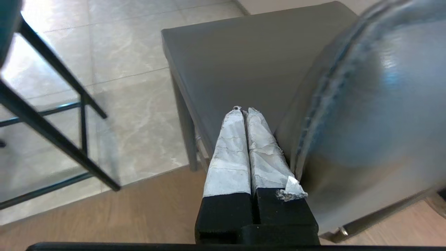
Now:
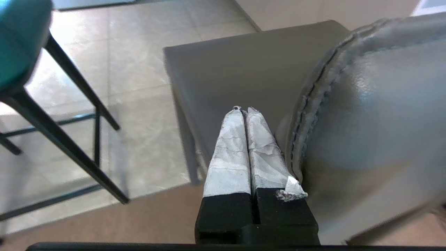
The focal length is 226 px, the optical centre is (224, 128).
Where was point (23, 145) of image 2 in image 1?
[8, 138]
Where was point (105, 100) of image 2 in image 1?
[90, 88]
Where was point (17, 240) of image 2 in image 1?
[6, 232]
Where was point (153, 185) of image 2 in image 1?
[144, 172]
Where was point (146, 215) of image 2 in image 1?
[138, 201]
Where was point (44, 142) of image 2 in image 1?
[29, 133]
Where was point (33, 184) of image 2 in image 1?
[21, 176]
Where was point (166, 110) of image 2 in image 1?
[154, 97]
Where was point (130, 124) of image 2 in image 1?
[117, 112]
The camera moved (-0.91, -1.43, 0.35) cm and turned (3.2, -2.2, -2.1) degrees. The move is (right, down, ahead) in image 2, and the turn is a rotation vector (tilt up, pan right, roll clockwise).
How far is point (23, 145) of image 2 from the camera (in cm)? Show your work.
In image 1: (8, 138)
Lens distortion: small
With the camera's turn undone = (8, 138) rotated by (-3.2, 2.2, 2.1) degrees = (23, 143)
Parallax in y = 143 - 145 = -2 px, too small to triangulate
Estimated depth ≈ 97.9 cm
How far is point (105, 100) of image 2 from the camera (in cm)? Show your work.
In image 1: (90, 88)
Lens distortion: small
With the camera's turn undone = (90, 88) rotated by (-3.2, 2.2, 2.1) degrees = (104, 97)
Parallax in y = 97 - 100 = -3 px, too small to triangulate
Estimated depth ≈ 118.0 cm
